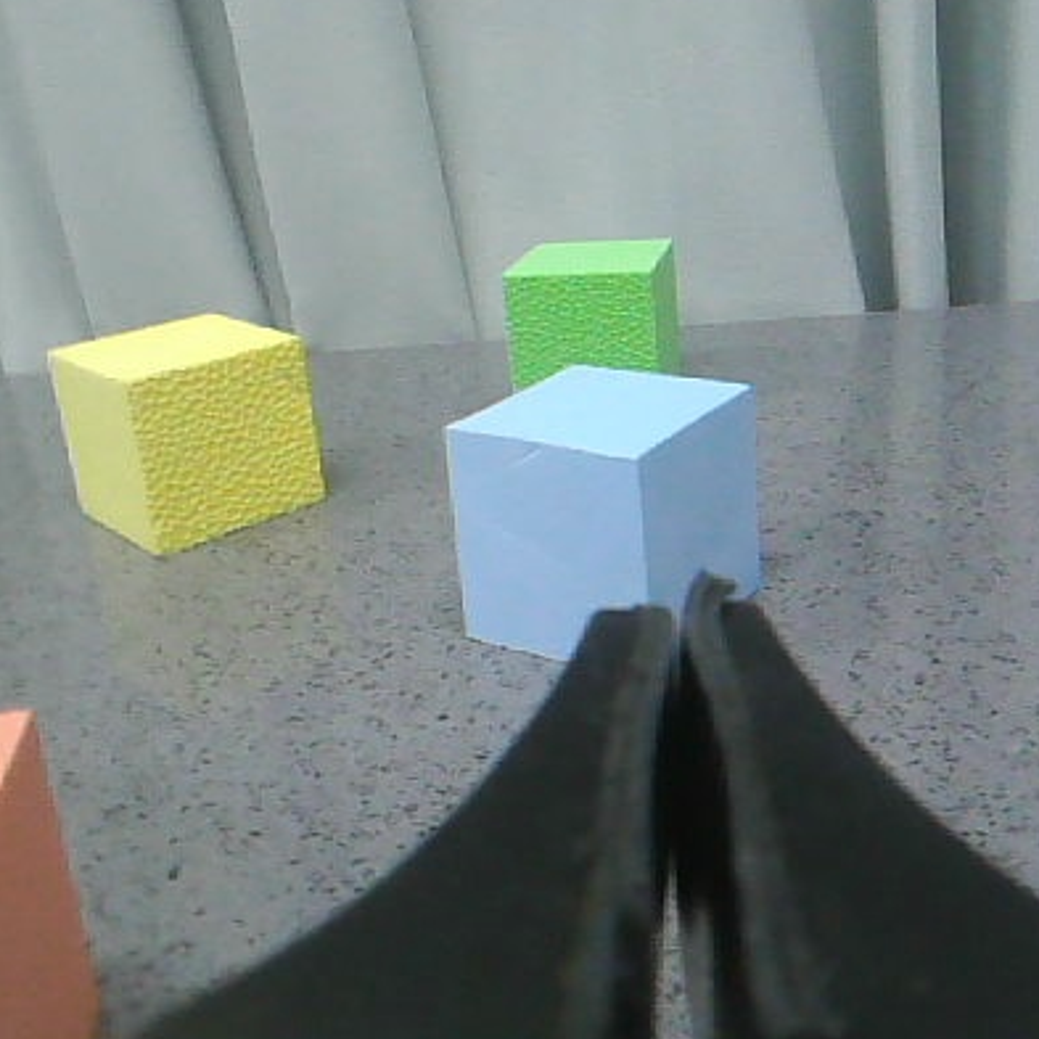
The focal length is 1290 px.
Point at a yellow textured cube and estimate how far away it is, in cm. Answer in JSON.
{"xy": [191, 434], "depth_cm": 41.5}
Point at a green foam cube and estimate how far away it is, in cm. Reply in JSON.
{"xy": [593, 302], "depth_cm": 50.5}
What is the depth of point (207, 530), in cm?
42.6
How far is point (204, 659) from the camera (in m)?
0.349
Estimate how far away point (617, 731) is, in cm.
9.4
